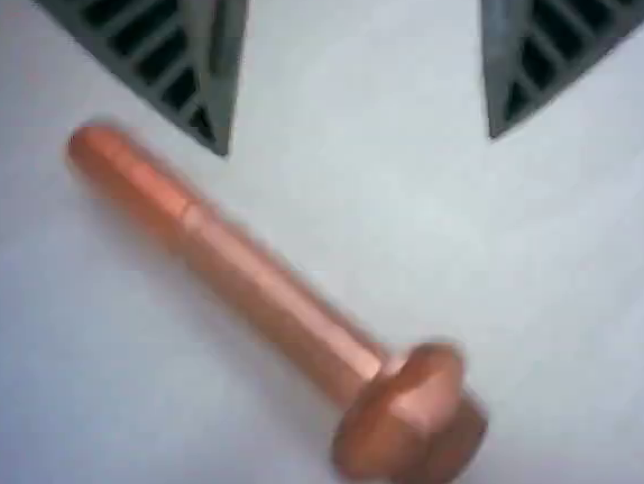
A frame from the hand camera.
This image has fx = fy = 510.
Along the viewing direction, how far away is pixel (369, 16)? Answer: Seen from the camera, pixel (369, 16) lies at a depth of 127 millimetres.
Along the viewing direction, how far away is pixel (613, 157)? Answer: Seen from the camera, pixel (613, 157) lies at a depth of 140 millimetres.
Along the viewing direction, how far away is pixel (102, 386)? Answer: Seen from the camera, pixel (102, 386) lies at a depth of 220 millimetres.
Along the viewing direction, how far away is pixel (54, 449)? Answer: Seen from the camera, pixel (54, 449) lies at a depth of 249 millimetres.
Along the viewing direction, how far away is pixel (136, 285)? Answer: Seen from the camera, pixel (136, 285) lies at a depth of 185 millimetres.
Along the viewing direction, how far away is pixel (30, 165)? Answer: Seen from the camera, pixel (30, 165) lies at a depth of 161 millimetres.
